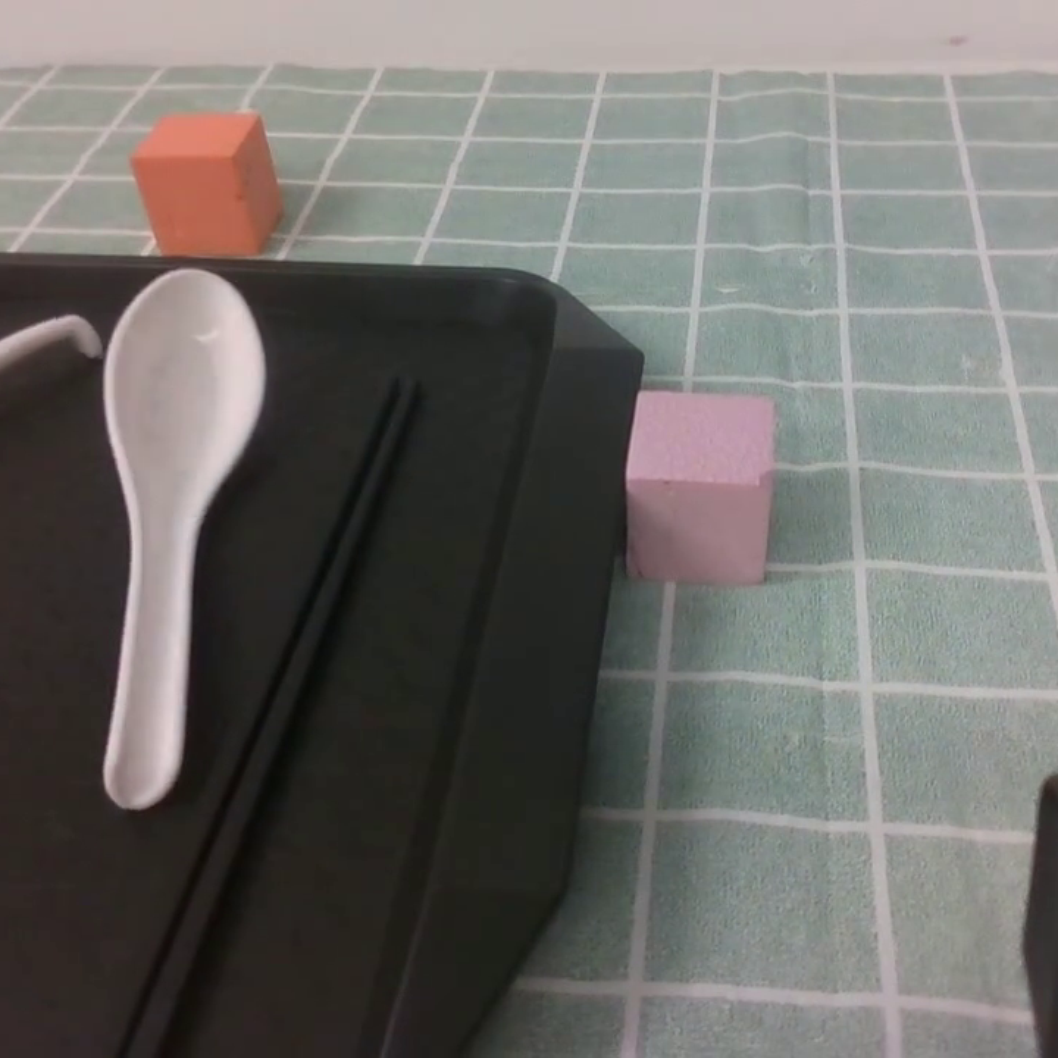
[request] If the pale pink cube located at (704, 435) were shoved to the right across the picture, would it head toward the edge or the middle?
[reply] the edge
[request] With the gripper at the image centre, which of its sides is more likely to bump the pale pink cube located at (704, 435), right or left?
[reply] right
